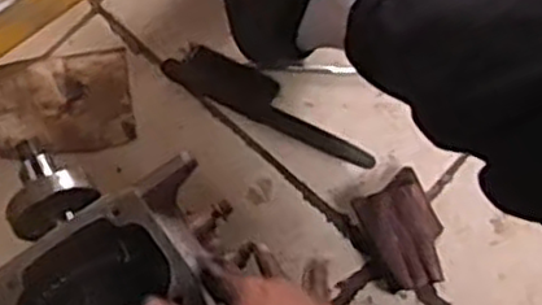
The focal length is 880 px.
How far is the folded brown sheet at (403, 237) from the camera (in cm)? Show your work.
Edge pixels: (392, 175), (442, 281)
Physical span parallel to the image plane ≈ 11.6 cm
Span in the image = sqrt((442 - 392)^2 + (281 - 175)^2) = 117 px
Distance = focal length * physical span / span in the image = 880 * 11.6 / 117 = 87.2 cm
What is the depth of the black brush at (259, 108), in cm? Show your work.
Edge pixels: (164, 60), (376, 162)
Physical span parallel to the image plane ≈ 24.2 cm
Span in the image = sqrt((376 - 164)^2 + (162 - 60)^2) = 235 px
Distance = focal length * physical span / span in the image = 880 * 24.2 / 235 = 90.6 cm
